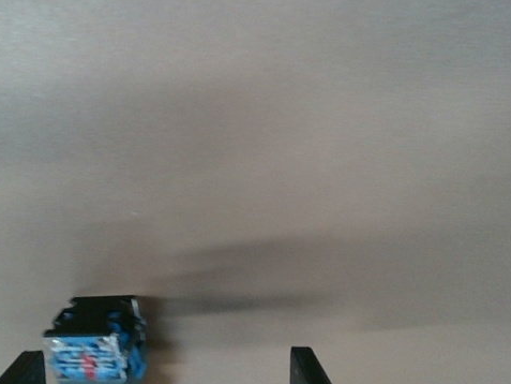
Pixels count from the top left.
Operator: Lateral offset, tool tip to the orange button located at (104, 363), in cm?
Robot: Left 2.6 cm
